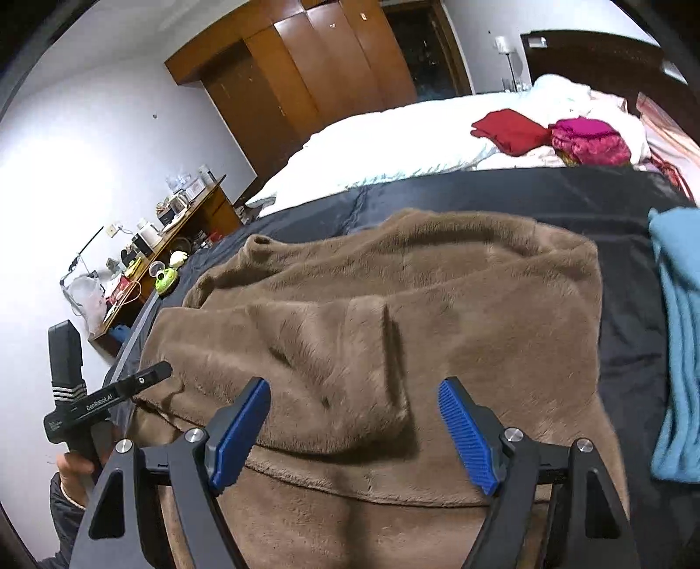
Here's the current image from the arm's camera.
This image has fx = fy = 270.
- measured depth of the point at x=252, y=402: 93mm
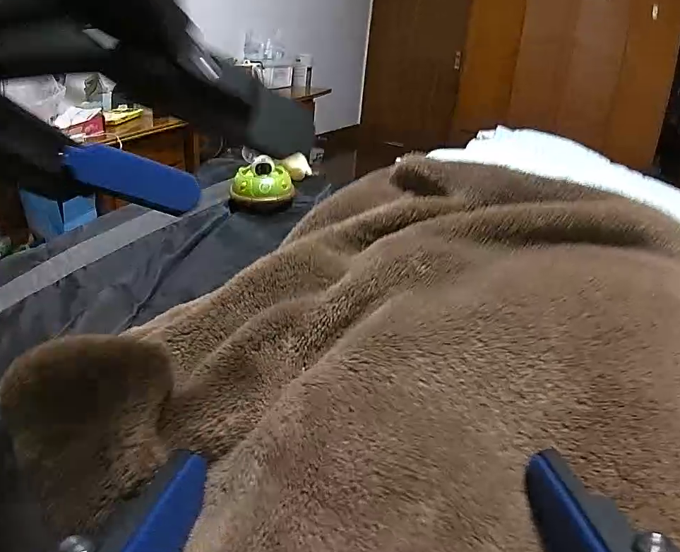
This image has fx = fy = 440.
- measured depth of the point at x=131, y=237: 394mm
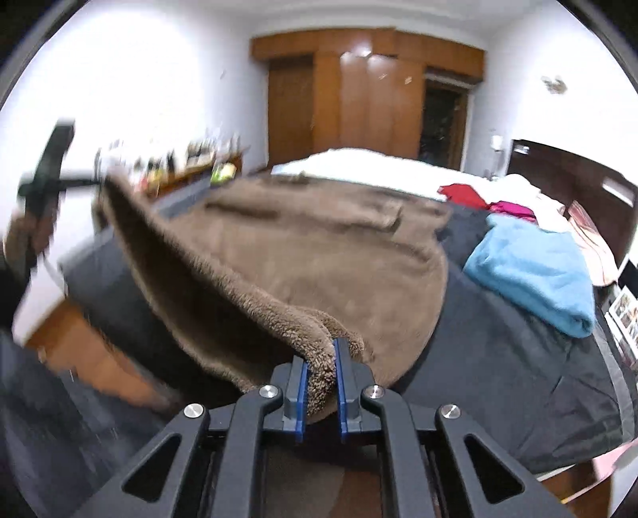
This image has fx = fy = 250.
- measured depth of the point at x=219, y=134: 2499mm
